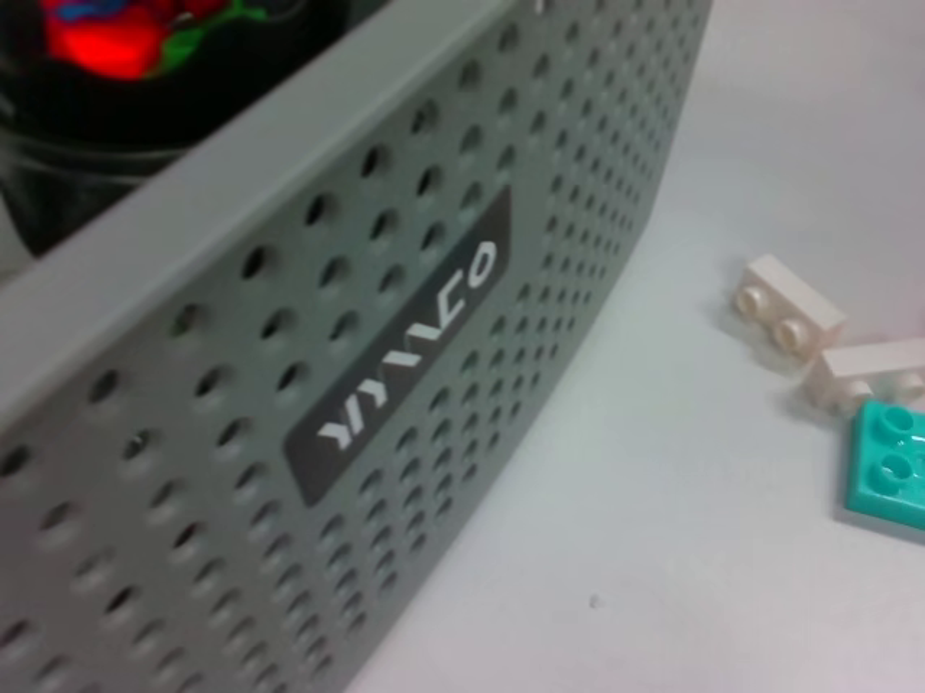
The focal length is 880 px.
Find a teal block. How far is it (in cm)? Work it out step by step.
Location: (888, 455)
Edges: (884, 519), (896, 406)
Span in pixels = √((896 - 884)² + (519 - 406)²) = 114 px
True span ≈ 3.2 cm
Depth = focal length × true span / span in pixels = 880 × 3.2 / 114 = 24.7 cm
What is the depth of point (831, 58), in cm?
35.6
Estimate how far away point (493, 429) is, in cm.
19.6
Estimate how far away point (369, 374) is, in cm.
12.8
